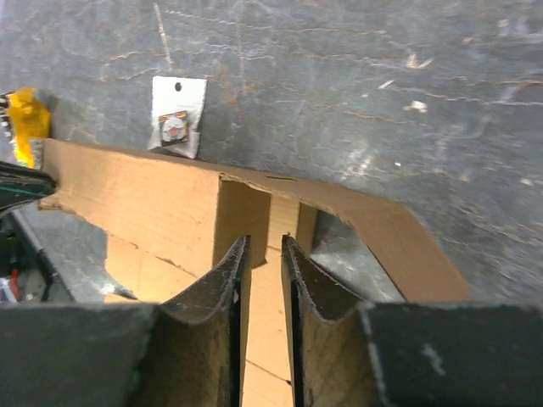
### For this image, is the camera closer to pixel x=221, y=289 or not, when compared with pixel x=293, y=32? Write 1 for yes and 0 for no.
1

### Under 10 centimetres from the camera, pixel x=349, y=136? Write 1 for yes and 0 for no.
0

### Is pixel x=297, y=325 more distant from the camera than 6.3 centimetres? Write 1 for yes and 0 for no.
1

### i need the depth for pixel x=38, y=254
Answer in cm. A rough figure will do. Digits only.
44

